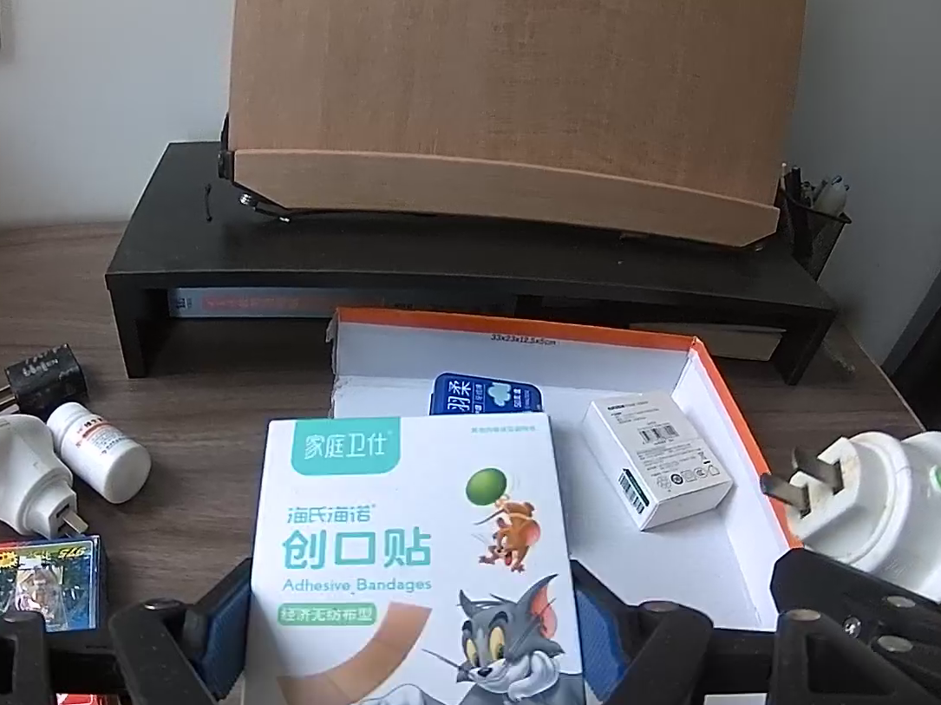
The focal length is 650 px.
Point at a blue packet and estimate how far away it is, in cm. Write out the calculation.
Pixel: (483, 394)
Endpoints: (431, 393), (539, 391)
Span in the image = sqrt((539 - 431)^2 + (393 - 391)^2) = 108 px
True span ≈ 5.9 cm
Distance = focal length * true span / span in the image = 650 * 5.9 / 108 = 35.5 cm
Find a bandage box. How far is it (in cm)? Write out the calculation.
Pixel: (415, 580)
Endpoints: (251, 574), (574, 595)
Span in the image = sqrt((574 - 251)^2 + (595 - 574)^2) = 324 px
True span ≈ 6.6 cm
Distance = focal length * true span / span in the image = 650 * 6.6 / 324 = 13.2 cm
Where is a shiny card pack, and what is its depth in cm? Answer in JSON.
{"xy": [41, 584], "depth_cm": 24.5}
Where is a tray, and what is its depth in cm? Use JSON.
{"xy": [723, 402], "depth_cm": 34.9}
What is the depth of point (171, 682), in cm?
7.8
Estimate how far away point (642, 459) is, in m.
0.330
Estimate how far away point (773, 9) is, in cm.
33.3
